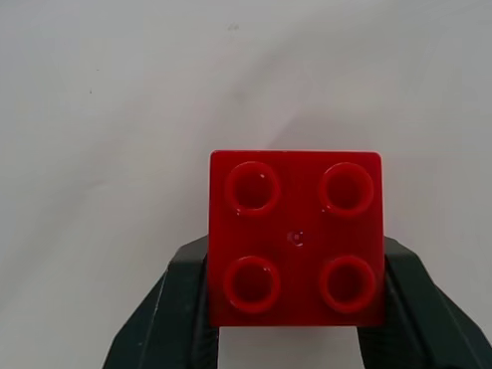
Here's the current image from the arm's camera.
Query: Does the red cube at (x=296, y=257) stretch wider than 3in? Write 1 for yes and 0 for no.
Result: 0
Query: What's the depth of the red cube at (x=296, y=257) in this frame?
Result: 0.072m
